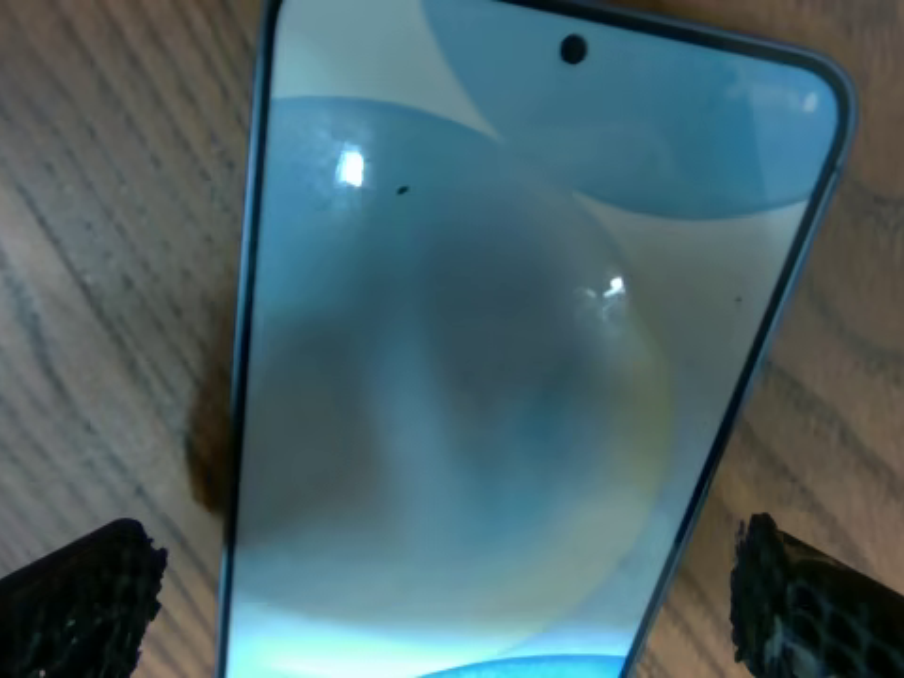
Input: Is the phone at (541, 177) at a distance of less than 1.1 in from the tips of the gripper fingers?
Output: no
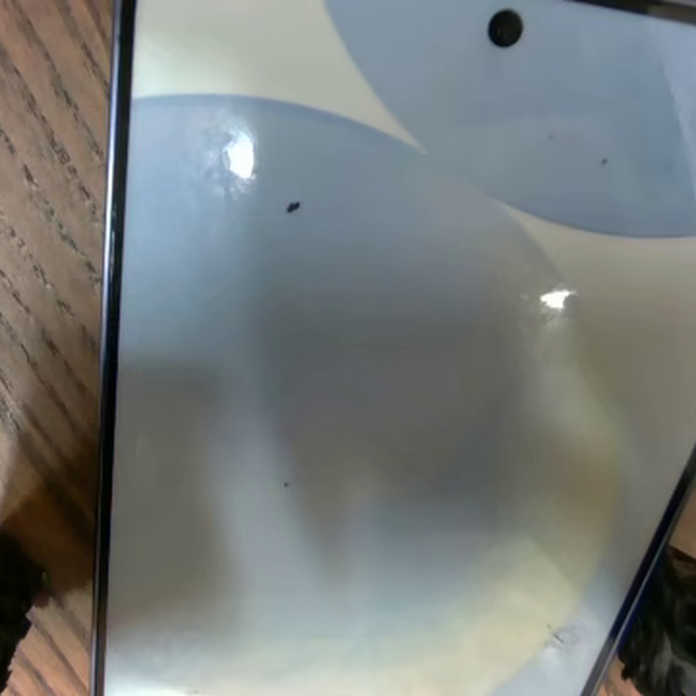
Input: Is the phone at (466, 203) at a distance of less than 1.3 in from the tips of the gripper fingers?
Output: no
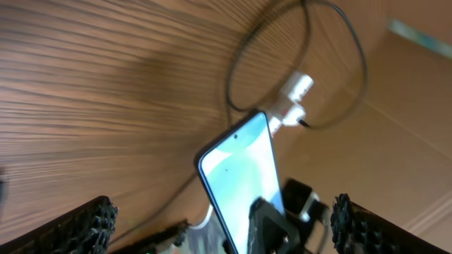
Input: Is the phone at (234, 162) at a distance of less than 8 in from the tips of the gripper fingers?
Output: yes
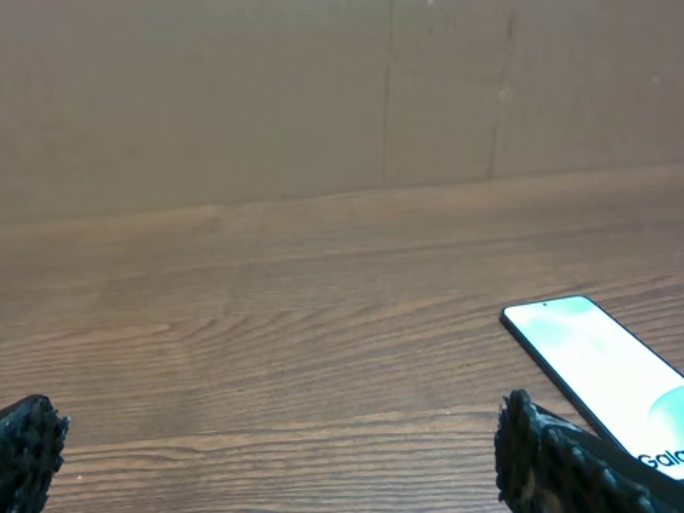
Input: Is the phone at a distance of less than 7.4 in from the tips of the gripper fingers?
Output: no
